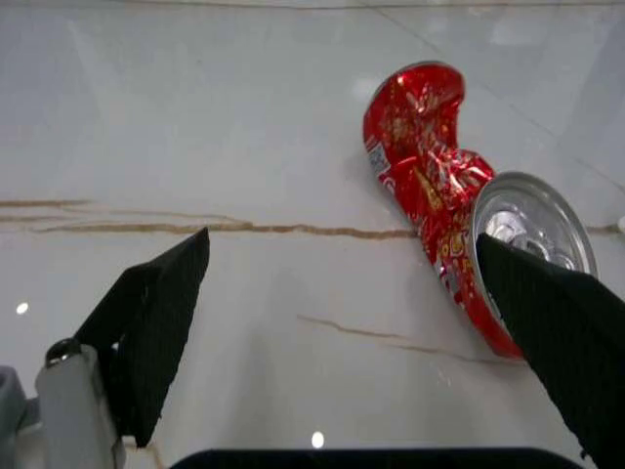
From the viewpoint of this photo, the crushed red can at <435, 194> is fifteen centimetres away.
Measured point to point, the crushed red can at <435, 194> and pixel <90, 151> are twenty-three centimetres apart.
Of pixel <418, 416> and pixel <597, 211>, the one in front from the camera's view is pixel <418, 416>.
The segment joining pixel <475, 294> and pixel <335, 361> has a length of six centimetres.
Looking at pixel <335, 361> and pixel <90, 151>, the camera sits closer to pixel <335, 361>.
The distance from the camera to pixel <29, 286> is sixteen centimetres.
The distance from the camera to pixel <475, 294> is twelve centimetres.
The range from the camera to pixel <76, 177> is twenty-one centimetres.
